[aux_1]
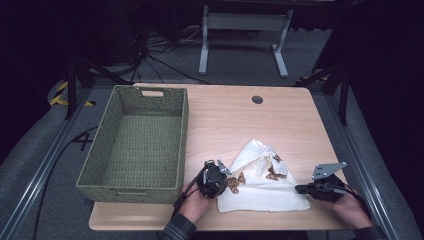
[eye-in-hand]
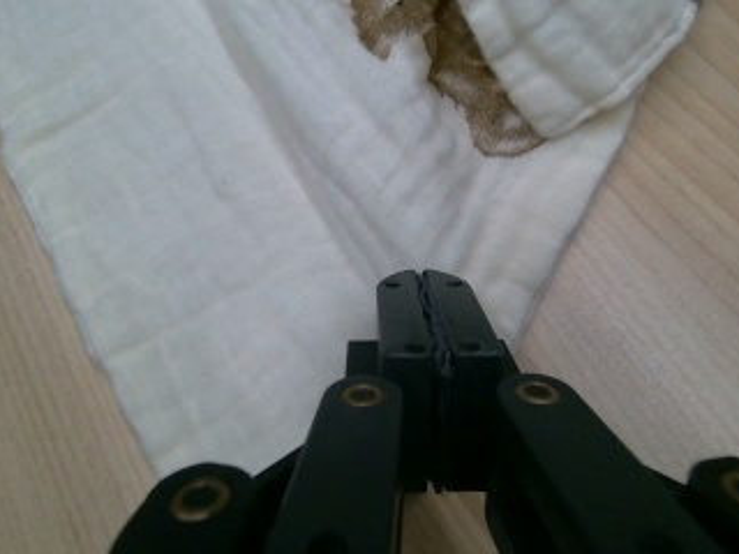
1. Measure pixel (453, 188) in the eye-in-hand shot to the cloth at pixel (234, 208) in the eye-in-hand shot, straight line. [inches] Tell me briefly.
~2.2 inches
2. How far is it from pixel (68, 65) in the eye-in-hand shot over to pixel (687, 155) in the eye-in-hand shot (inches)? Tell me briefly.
Somewhere around 6.7 inches.
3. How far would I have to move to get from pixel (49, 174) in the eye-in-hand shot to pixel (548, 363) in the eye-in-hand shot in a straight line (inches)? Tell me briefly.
roughly 5.3 inches
